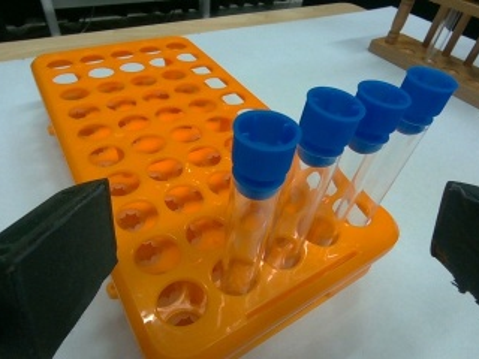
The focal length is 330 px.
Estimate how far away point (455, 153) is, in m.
0.28
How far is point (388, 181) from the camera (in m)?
0.13
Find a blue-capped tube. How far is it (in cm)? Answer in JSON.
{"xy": [428, 86], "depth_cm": 10.3}
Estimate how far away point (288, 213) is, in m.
0.11
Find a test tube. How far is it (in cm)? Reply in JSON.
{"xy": [267, 133], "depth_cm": 8.0}
